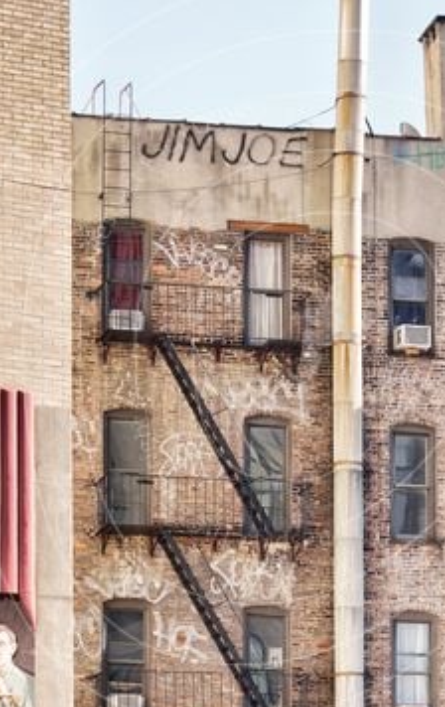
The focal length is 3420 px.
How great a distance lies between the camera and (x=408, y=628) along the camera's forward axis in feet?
194

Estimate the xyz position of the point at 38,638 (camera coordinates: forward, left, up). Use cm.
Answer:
(3898, 209, -325)

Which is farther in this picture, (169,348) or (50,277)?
(169,348)

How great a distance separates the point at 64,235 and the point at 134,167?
60.6 feet

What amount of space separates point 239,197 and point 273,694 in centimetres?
859

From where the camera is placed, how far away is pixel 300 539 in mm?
58296

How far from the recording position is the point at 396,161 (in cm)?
5992

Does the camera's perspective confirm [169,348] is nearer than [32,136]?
No

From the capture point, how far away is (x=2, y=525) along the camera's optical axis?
38940mm

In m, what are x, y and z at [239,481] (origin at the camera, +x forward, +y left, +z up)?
(58.15, -0.29, -2.18)

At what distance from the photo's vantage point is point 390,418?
194 feet

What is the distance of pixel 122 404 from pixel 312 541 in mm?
4074

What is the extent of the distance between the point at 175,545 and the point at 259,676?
266 centimetres

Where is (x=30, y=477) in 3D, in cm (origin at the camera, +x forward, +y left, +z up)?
(3916, 219, -142)

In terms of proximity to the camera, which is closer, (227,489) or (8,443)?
(8,443)

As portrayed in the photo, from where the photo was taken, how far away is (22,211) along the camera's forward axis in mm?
39885

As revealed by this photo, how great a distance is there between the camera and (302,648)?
5802 centimetres

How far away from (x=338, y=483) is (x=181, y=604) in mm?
3389

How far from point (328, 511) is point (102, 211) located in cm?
644

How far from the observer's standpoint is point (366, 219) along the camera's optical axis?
59672 millimetres

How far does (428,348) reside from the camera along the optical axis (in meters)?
59.5
